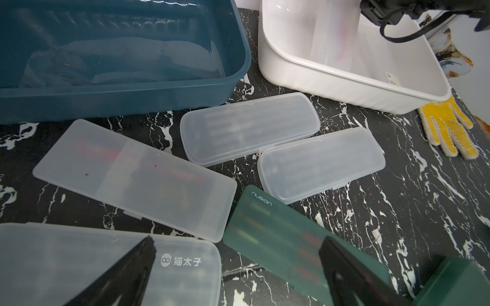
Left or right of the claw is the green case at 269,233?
Right
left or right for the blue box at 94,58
Left
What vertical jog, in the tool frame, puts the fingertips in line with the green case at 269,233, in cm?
Down 8.0 centimetres
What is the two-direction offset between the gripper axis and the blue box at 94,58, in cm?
Left 20.8 centimetres and up 8.6 centimetres
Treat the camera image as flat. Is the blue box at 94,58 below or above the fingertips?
Above
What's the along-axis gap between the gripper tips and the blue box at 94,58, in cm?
Approx. 21.1 centimetres
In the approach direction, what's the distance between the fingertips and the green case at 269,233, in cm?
Approx. 7.1 centimetres
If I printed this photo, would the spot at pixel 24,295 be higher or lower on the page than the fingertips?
Lower
